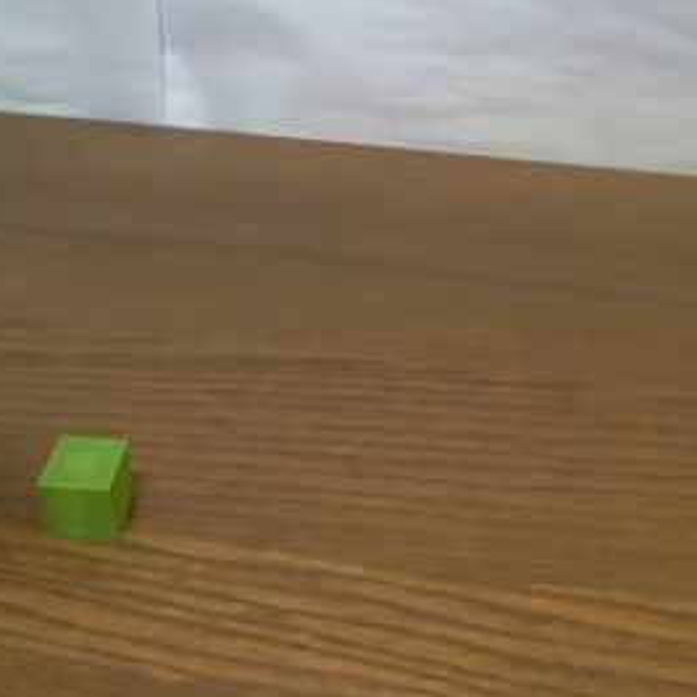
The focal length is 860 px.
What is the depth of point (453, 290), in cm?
47.7
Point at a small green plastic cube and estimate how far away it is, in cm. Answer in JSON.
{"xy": [85, 485], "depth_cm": 30.6}
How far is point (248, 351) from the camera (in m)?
0.421
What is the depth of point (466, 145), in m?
0.630
